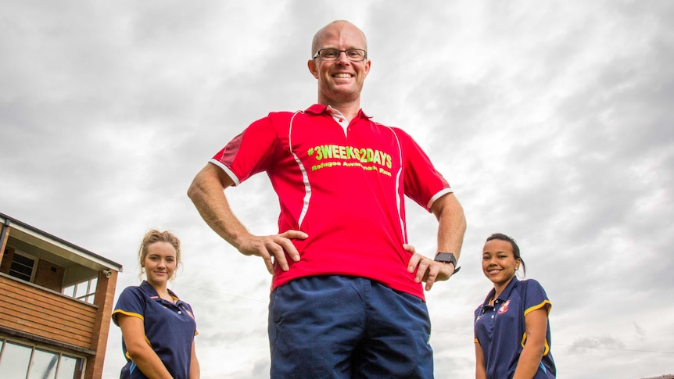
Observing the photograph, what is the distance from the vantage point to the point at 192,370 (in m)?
4.33

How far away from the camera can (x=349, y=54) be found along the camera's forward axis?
296 centimetres

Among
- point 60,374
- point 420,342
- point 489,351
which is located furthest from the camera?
point 60,374

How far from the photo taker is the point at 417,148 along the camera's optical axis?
3.02m

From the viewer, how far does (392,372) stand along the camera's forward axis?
2098 millimetres

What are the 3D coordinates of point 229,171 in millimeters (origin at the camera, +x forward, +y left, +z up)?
(2562, 512, 86)

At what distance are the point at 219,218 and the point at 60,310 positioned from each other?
571 inches

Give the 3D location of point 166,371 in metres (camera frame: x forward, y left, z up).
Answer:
(3.83, 1.21, -1.30)

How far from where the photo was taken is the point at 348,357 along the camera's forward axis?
6.93 ft

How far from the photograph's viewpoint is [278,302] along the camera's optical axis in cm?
222

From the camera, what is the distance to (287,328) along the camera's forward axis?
2127mm

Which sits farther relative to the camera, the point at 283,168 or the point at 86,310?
the point at 86,310

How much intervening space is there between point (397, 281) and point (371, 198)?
394mm

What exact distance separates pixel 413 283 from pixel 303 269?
1.65 ft

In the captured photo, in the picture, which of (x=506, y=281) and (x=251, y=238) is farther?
(x=506, y=281)

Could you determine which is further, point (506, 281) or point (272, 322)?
point (506, 281)

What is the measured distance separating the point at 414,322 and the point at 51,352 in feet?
48.7

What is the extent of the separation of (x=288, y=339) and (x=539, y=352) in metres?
2.42

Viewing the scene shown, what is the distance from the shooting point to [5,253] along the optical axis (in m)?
15.4

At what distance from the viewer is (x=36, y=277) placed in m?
16.0

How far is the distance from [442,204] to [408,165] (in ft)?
0.94

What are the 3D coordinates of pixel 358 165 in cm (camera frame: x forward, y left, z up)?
(254, -10, 11)

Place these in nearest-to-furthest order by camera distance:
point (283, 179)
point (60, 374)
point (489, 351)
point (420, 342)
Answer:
point (420, 342), point (283, 179), point (489, 351), point (60, 374)
